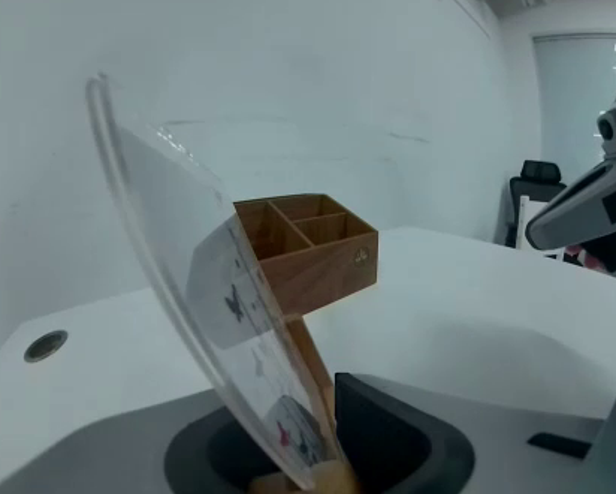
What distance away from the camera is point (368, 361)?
0.164m

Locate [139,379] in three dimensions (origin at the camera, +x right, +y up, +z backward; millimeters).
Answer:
(-143, -109, -146)

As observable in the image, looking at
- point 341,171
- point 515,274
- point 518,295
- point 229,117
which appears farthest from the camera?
point 341,171

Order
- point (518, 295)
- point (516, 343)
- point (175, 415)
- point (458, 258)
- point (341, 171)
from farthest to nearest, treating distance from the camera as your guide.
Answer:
point (341, 171) → point (458, 258) → point (518, 295) → point (516, 343) → point (175, 415)

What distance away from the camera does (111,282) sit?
42.1 centimetres

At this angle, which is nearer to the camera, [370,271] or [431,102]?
[370,271]

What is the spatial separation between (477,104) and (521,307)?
1543 mm

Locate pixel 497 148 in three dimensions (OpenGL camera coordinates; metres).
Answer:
(1.409, 0.767, -1.340)

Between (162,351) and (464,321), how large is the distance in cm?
30.6

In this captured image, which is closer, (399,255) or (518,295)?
(518,295)

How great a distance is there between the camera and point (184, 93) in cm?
42.9

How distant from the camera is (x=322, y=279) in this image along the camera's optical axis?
0.772 feet

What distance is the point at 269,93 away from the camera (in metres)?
0.530

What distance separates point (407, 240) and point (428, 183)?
62.1 cm

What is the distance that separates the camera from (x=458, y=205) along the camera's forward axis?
3.721 ft

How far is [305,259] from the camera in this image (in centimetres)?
21.7

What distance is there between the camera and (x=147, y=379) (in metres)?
0.147

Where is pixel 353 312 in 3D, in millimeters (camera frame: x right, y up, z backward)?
(49, -70, -233)

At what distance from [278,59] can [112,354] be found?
2.333 ft

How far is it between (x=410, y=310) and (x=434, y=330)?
38 mm

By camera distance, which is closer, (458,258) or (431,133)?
(458,258)

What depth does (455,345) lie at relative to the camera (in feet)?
0.554

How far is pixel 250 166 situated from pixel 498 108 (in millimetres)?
1971
